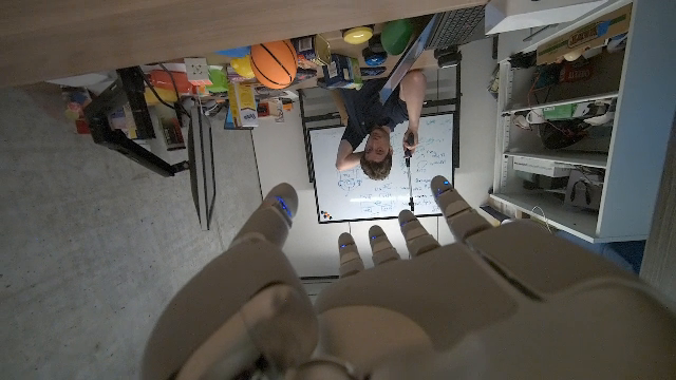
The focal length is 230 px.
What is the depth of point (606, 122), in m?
1.222
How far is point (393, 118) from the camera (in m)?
1.400
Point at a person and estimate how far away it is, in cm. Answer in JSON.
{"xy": [375, 132], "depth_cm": 141.6}
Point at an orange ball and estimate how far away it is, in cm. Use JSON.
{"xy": [273, 64], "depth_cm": 53.7}
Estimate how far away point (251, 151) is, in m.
2.312
